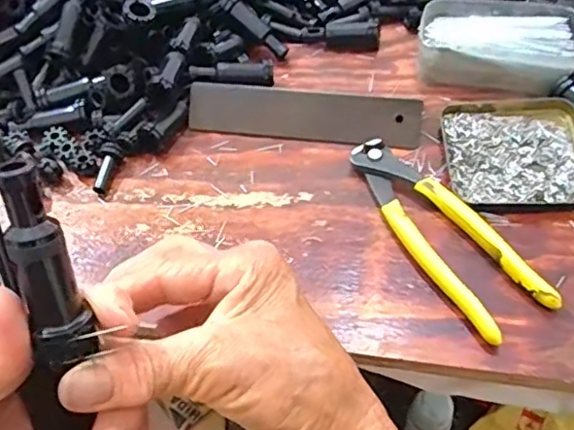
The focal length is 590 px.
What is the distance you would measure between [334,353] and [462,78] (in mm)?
311

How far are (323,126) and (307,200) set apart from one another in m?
0.068

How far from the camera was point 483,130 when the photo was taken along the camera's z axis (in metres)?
0.438

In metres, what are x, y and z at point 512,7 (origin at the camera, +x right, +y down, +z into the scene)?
(0.179, -0.165, 0.488)

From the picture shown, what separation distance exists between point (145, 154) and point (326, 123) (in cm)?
14.1

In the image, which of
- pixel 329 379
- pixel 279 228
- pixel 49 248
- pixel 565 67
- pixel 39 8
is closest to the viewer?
pixel 49 248

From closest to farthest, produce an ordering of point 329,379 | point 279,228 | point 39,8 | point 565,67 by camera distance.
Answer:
point 329,379, point 279,228, point 565,67, point 39,8

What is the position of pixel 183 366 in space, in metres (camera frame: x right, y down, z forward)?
(-0.039, 0.057, 0.219)

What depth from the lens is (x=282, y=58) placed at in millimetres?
518

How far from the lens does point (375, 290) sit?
370 mm

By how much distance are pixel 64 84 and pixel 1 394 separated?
1.080ft

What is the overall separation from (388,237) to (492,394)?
0.131m

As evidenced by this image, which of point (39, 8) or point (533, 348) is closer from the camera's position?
point (533, 348)

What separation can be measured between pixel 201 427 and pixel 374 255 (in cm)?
74.5

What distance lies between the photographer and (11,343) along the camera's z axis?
20.1cm

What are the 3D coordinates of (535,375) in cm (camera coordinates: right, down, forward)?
(13.9, 9.0, 32.9)

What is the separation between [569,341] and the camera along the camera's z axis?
0.340 metres

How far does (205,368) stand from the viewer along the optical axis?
0.713 feet

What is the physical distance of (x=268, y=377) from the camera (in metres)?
0.221

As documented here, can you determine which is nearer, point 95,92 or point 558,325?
point 558,325

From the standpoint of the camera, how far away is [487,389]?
39.8cm

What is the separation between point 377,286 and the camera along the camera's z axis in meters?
0.372
